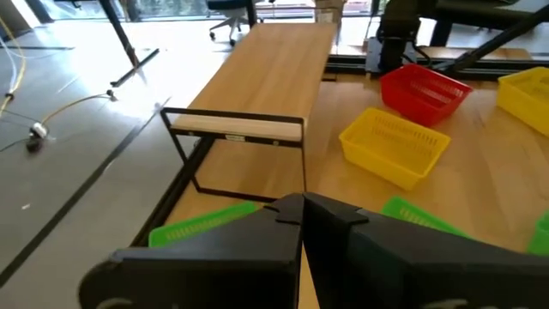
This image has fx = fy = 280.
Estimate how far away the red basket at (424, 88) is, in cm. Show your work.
Actual size ≈ 16.5 cm
Opposite edges: (381, 78), (454, 109)
Apparent size = sqrt((454 - 381)^2 + (109 - 78)^2) = 79 px
Distance from the camera = focal length * actual size / apparent size = 280 * 16.5 / 79 = 58.5 cm
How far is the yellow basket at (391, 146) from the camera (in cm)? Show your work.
Actual size ≈ 16.3 cm
Opposite edges: (350, 125), (432, 166)
Apparent size = sqrt((432 - 350)^2 + (166 - 125)^2) = 92 px
Distance from the camera = focal length * actual size / apparent size = 280 * 16.3 / 92 = 49.6 cm
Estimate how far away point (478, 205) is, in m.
0.438
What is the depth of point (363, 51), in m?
0.836
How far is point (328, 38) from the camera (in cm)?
59.1
